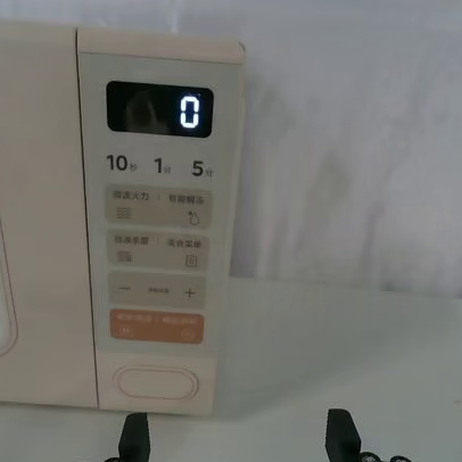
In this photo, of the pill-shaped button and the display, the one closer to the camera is the display.
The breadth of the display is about 2.6 cm.
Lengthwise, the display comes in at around 5.7 cm.
